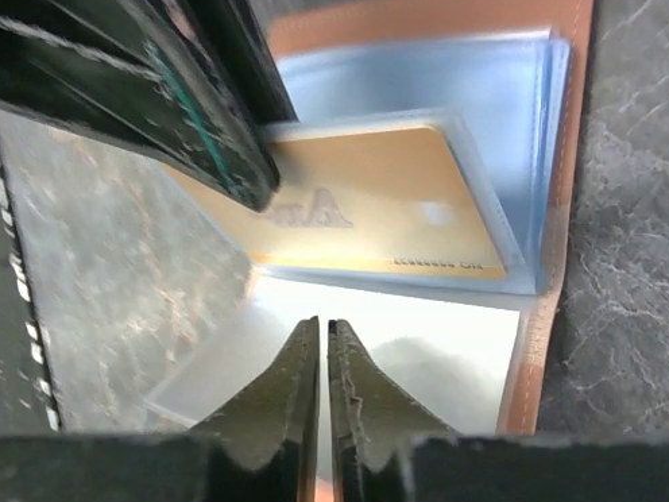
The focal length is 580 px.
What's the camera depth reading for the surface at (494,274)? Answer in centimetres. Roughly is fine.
15

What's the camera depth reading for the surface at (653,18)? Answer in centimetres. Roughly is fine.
14

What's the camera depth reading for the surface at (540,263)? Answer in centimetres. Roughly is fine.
15

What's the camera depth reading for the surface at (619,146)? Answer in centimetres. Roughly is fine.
14

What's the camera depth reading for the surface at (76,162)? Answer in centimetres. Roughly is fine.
27

